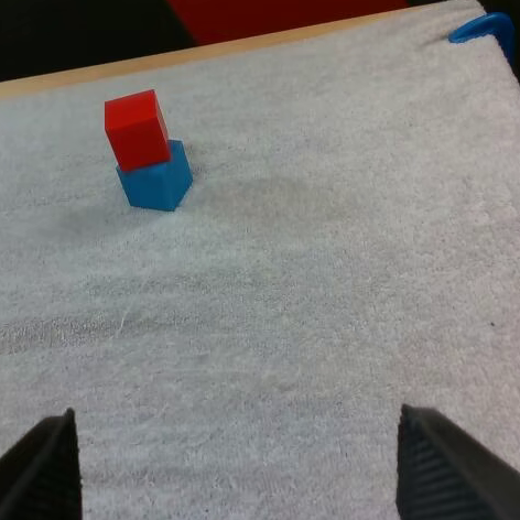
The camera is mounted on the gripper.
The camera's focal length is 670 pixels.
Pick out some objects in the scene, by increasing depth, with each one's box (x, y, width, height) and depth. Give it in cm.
1. red cube: [105, 89, 66, 83]; 47.7 cm
2. blue cube: [117, 140, 75, 72]; 50.5 cm
3. blue plastic clamp: [448, 12, 68, 53]; 59.5 cm

